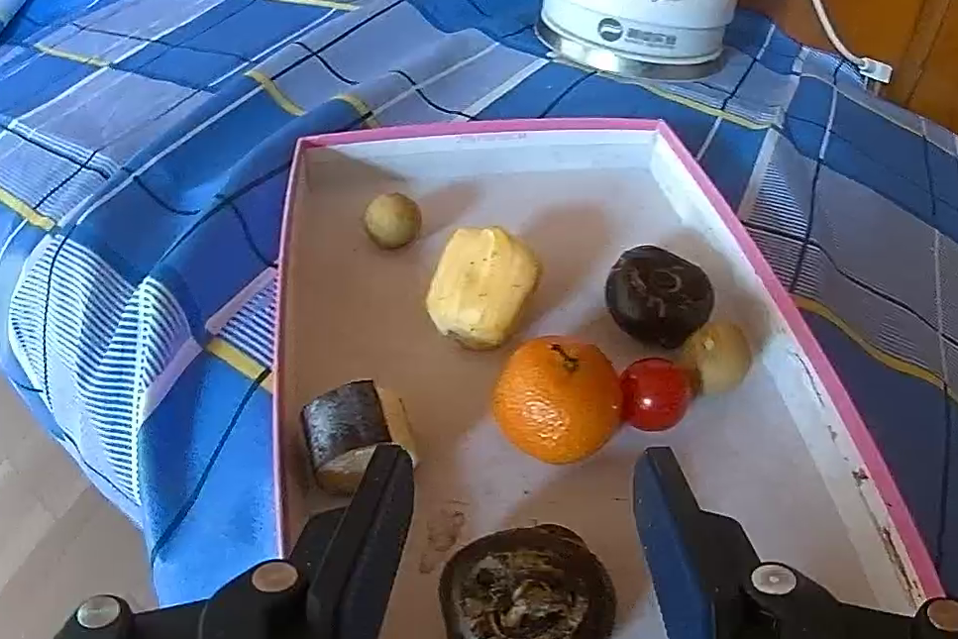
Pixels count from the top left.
When the dark wrinkled fruit at pixel column 527, row 599 is moved over to the yellow chunk, does it end up farther from the camera or closer to it? -> Farther
Is the yellow chunk too wide for the fingers, given they open to 2 inches? -> Nope
Toward the yellow chunk, does the dark wrinkled fruit at pixel column 527, row 599 need to move up or down in the image? -> Up
